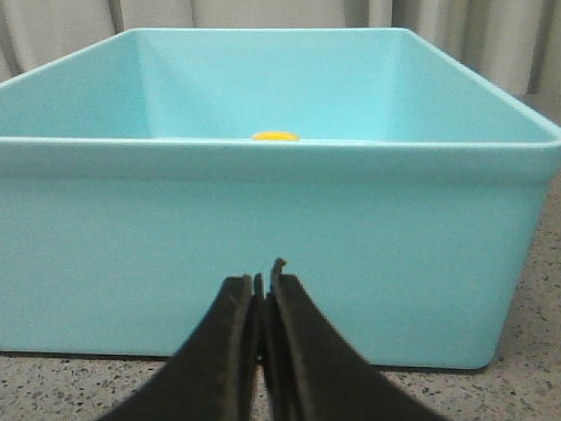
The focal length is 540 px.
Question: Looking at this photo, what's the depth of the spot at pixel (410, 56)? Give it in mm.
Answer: Looks like 422 millimeters.

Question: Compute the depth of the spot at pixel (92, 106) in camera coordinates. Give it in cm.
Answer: Around 36.3 centimeters.

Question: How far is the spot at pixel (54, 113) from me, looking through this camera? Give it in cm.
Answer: I'd say 30.6 centimeters.

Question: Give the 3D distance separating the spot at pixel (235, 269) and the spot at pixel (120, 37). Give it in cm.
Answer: About 28.8 centimeters, straight-line.

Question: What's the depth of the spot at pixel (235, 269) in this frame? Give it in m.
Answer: About 0.208 meters.

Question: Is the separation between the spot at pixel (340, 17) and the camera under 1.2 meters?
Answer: yes

